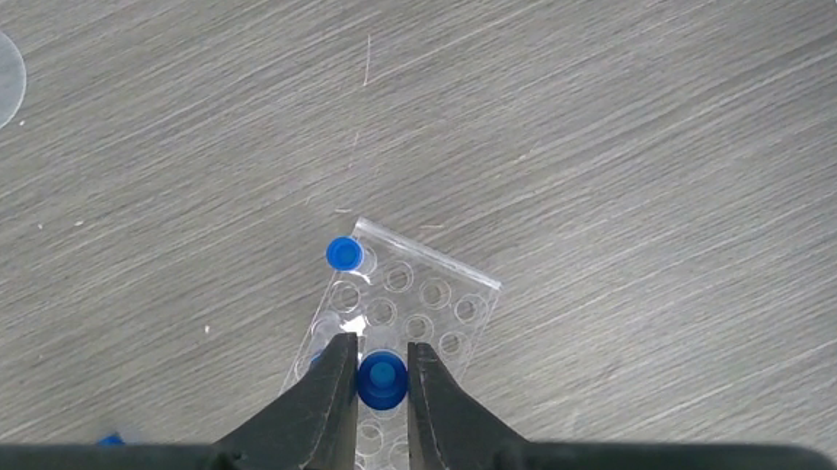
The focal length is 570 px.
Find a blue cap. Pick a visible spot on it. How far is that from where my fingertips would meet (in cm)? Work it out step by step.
Where the fingertips would meet: at (381, 359), depth ≈ 14.9 cm
Blue cap: at (382, 379), depth ≈ 12.8 cm
Forward = object depth − fingertip depth = 12.8 − 14.9 = -2.1 cm
Right of the fingertips ≈ 0.0 cm
Down from the fingertips ≈ 0.2 cm
Distance = √(forward² + right² + down²) = √((-2.1)² + 0.0² + 0.2²) = 2.1 cm
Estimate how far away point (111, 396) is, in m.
0.303
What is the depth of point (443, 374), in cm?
11.8
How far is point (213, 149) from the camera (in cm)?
30.4
